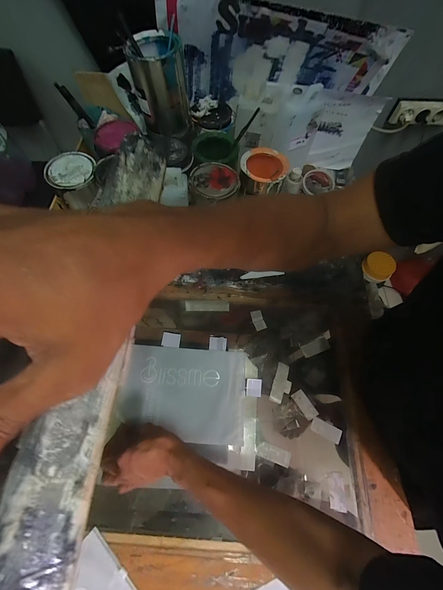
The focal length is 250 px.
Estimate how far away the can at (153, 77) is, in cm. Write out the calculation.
Edge pixels: (149, 30), (176, 136)
Actual size ≈ 23.6 cm
Size in pixels = √((176 - 149)² + (136 - 30)²) = 109 px
Distance from the camera = focal length · actual size / size in pixels = 250 · 23.6 / 109 = 54.1 cm
